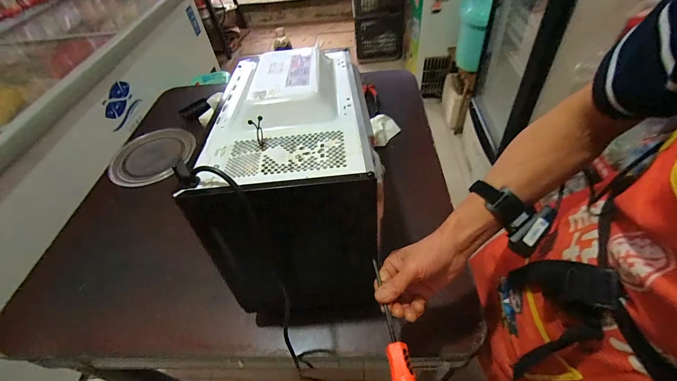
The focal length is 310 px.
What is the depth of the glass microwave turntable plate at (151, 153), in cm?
94.4
